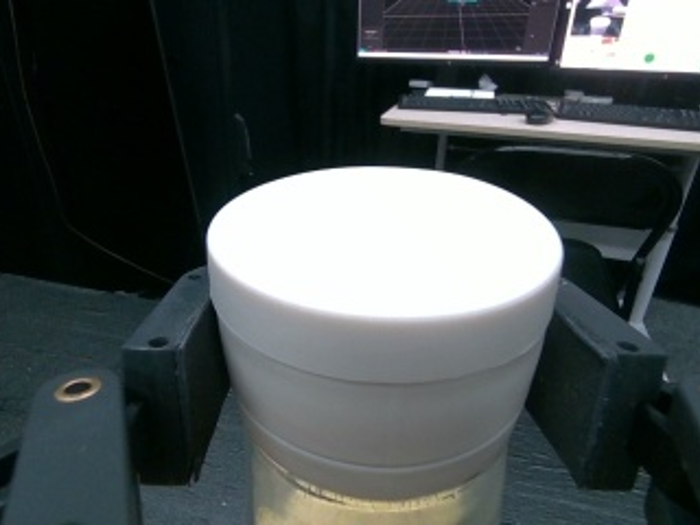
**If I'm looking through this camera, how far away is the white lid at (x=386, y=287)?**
2.5 inches

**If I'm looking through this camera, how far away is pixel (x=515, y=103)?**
63.1 inches

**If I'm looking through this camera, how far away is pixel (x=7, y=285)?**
13.8 inches

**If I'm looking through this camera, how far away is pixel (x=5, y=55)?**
44.5 inches

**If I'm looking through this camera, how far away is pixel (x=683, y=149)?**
49.6 inches

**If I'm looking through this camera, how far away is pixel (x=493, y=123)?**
57.0 inches

